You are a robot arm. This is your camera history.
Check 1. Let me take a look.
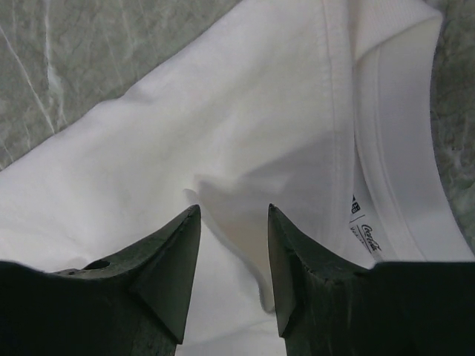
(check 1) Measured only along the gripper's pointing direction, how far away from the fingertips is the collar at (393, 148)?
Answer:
0.014 m
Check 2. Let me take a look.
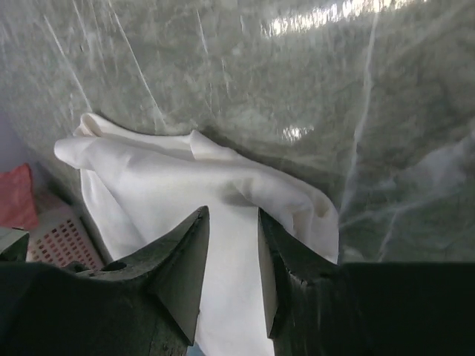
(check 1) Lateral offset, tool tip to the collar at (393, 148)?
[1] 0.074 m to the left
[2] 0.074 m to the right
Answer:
2
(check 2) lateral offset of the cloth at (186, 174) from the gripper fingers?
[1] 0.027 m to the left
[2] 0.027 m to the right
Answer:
1
